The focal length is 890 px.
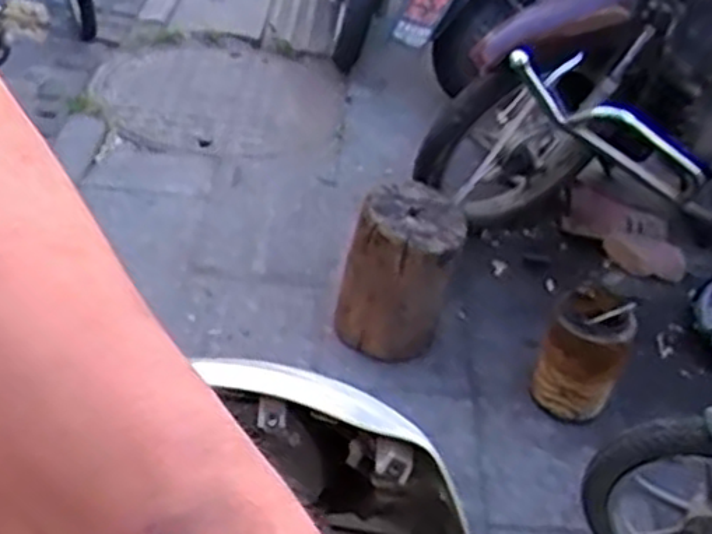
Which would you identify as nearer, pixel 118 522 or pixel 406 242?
pixel 118 522

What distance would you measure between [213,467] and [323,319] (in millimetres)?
1681

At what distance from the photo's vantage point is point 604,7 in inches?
74.56

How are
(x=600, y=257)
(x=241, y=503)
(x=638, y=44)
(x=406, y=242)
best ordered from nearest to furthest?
(x=241, y=503) → (x=406, y=242) → (x=638, y=44) → (x=600, y=257)

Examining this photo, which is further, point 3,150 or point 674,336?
point 674,336

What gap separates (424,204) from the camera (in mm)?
1681

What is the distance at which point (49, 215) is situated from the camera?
0.880 feet

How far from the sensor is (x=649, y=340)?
78.98 inches

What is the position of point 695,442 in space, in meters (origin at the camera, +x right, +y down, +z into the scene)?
(0.483, 0.250, 1.238)

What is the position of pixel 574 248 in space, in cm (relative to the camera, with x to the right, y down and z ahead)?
(53.6, -4.6, 215.1)

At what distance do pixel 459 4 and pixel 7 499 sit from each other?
2342mm

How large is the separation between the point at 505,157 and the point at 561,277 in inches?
12.53

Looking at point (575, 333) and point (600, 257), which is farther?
point (600, 257)

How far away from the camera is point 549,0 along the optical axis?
6.769 feet

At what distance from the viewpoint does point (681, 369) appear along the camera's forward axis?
1952mm

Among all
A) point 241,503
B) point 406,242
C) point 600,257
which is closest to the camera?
point 241,503

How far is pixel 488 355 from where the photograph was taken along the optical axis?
71.39 inches

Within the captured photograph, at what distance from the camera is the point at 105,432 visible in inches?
9.77

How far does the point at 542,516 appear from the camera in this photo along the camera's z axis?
1.508 m

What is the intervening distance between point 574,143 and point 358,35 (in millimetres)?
1100

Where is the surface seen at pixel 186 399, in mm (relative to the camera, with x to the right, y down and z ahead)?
(-49, 38, 259)

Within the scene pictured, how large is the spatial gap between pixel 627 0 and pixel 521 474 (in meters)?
1.007

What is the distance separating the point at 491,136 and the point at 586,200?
53.9 cm
